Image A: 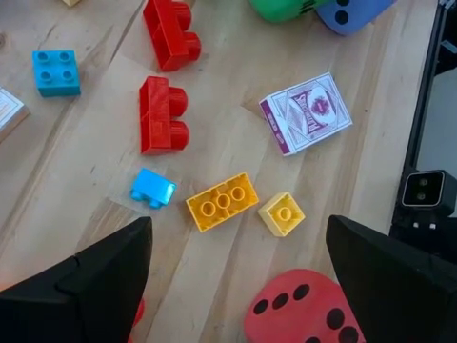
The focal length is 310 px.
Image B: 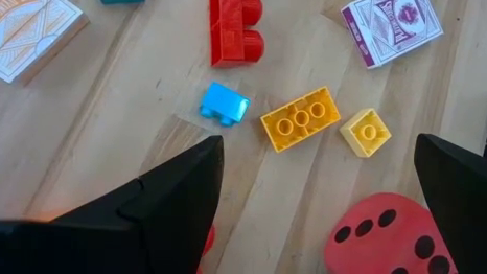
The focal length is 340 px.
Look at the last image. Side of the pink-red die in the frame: right.
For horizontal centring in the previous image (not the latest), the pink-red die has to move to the left.
